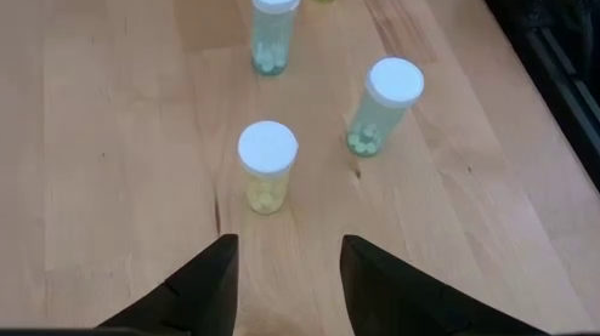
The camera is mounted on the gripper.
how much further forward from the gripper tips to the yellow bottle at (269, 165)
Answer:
75 mm more.
